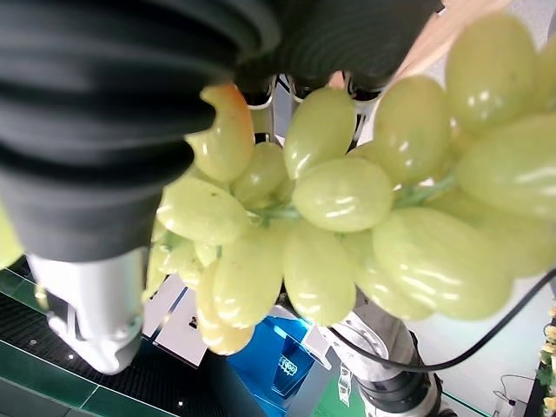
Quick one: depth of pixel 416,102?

75 mm

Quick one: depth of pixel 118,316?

77 mm

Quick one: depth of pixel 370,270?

86 mm

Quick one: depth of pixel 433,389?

284 mm

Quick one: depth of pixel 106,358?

84 mm

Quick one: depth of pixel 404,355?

263 mm

